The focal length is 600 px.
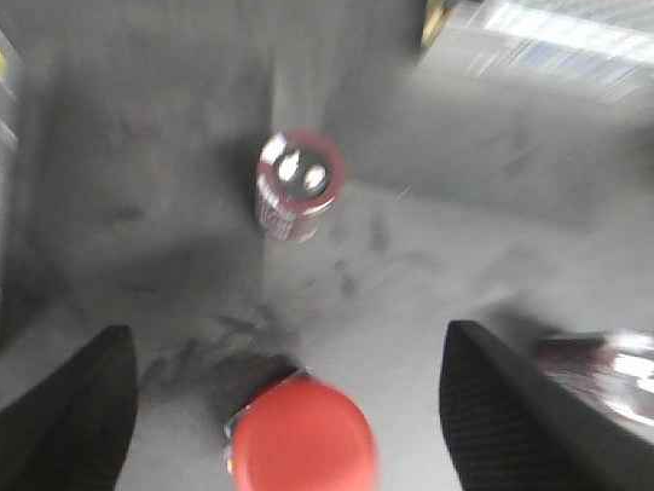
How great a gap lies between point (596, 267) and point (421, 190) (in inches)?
3.14

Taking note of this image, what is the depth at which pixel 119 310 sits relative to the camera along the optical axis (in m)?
0.232

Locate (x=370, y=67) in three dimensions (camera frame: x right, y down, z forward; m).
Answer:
(0.019, -0.079, 0.263)

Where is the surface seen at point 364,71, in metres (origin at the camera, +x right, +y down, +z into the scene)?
(0.017, -0.077, 0.262)

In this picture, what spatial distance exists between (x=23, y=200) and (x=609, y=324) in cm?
24.4

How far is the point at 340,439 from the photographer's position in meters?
0.161

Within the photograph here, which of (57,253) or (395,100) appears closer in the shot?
(57,253)

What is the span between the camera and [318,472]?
160mm

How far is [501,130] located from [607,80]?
0.052 m

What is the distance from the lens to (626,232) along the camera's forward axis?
0.265m

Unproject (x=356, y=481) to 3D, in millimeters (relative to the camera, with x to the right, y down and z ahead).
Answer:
(7, 62, 161)

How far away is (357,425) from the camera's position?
0.537 ft

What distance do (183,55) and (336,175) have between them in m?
0.102

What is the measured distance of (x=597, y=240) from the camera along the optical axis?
263mm

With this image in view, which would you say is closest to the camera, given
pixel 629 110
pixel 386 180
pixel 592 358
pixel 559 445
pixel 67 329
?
pixel 559 445

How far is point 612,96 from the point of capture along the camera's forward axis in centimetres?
27.6

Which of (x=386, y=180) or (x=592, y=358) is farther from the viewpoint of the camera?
(x=386, y=180)

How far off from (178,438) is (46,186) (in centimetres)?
11.2

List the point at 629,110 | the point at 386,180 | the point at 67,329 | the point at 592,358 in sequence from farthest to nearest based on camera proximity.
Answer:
the point at 629,110 > the point at 386,180 > the point at 67,329 > the point at 592,358

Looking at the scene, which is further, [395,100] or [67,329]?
[395,100]

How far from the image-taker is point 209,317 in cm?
23.6

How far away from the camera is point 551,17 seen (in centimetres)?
23.4

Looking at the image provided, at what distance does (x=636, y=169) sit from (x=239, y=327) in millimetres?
185
